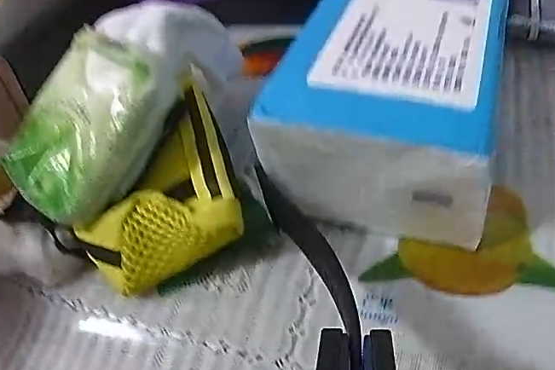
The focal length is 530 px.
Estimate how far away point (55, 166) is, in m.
0.185
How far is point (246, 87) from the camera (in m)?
0.291
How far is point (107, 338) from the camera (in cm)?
19.1
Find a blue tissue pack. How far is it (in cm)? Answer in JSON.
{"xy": [375, 118], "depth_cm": 18.0}
